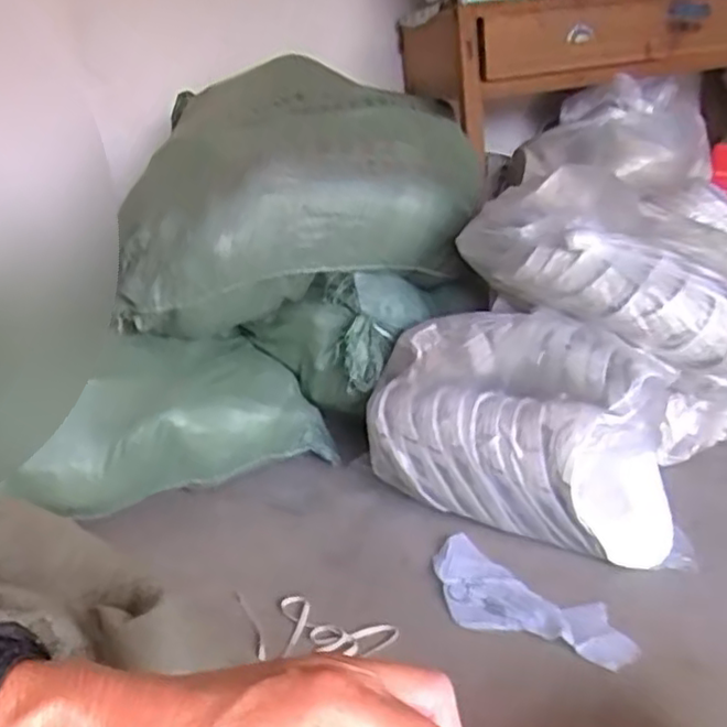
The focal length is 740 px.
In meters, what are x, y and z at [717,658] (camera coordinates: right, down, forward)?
(0.393, 0.327, 0.817)

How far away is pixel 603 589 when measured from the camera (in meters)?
0.967

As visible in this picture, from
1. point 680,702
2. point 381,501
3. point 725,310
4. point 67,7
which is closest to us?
point 680,702

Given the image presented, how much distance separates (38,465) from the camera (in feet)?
3.789

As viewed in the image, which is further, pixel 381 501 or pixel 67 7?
pixel 67 7

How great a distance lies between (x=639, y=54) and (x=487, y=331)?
777mm

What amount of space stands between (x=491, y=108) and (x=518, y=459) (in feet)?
4.243

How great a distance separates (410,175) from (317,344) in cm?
34.9

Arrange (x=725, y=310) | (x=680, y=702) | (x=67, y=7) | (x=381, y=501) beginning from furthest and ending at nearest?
(x=67, y=7)
(x=381, y=501)
(x=725, y=310)
(x=680, y=702)

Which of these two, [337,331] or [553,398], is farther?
[337,331]

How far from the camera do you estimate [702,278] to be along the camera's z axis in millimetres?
964

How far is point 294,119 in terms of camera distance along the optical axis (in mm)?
1377

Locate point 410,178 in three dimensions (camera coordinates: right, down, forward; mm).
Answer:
(85, -334, 1333)

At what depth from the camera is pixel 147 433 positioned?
1.205 metres

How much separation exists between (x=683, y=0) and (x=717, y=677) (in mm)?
1201

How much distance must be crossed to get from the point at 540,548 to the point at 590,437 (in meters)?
0.187

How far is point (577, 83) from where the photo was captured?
1.569 metres

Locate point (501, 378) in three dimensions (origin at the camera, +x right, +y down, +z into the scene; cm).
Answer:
(20.0, 2.1, 106.2)

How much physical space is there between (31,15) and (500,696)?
175.6cm

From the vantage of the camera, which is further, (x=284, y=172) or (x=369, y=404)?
(x=284, y=172)

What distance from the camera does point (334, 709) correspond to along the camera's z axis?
0.721ft

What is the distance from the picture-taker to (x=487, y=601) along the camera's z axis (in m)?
0.943

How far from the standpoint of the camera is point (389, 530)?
3.786 ft
